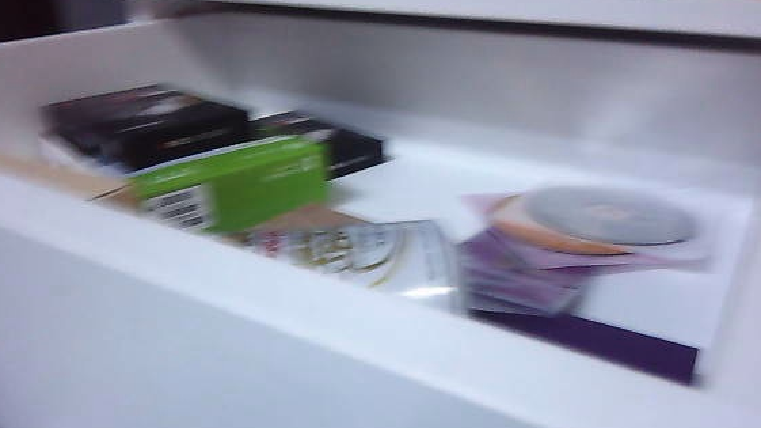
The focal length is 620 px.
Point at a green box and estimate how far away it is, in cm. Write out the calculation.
Pixel: (225, 190)
Edges: (146, 210), (326, 165)
Size in pixels = sqrt((326 - 146)**2 + (210 - 165)**2) = 186 px
Real size ~ 13.3 cm
Depth = focal length * real size / size in pixels = 620 * 13.3 / 186 = 44.3 cm
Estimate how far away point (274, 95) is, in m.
0.622
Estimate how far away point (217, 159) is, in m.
0.420
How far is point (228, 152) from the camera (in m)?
0.430
